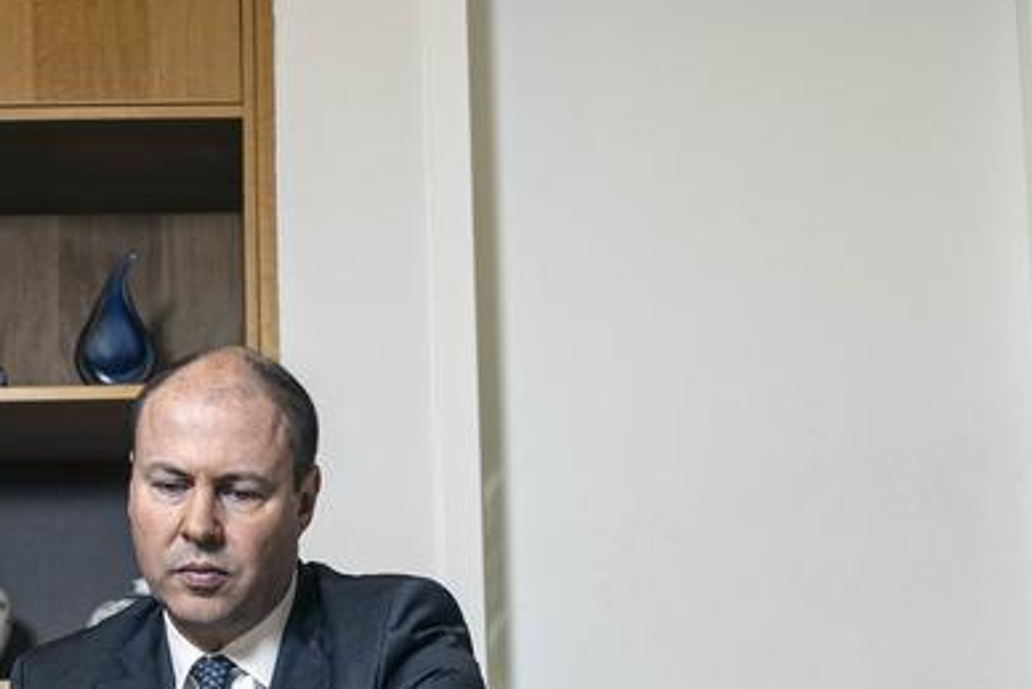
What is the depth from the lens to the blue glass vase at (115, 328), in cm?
320.9
